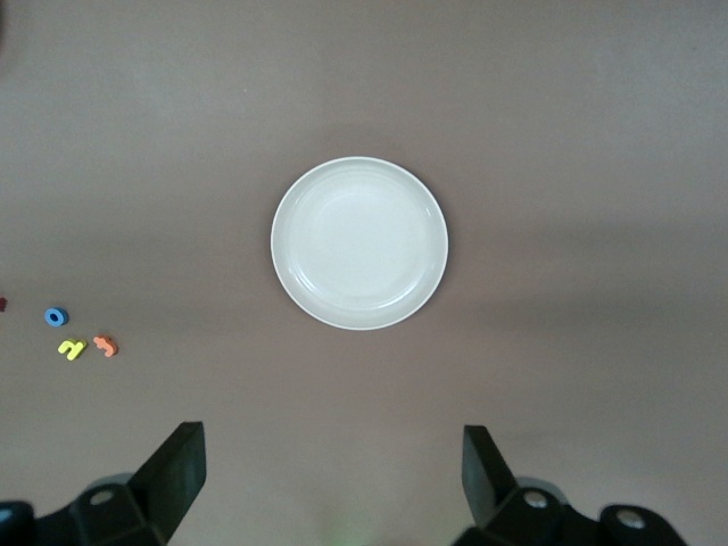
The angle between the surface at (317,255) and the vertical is 88 deg.
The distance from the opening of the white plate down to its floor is 1.9 cm.
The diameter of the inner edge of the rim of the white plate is 18.8 cm.
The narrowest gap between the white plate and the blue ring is 29.8 cm.
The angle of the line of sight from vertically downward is 17 deg.
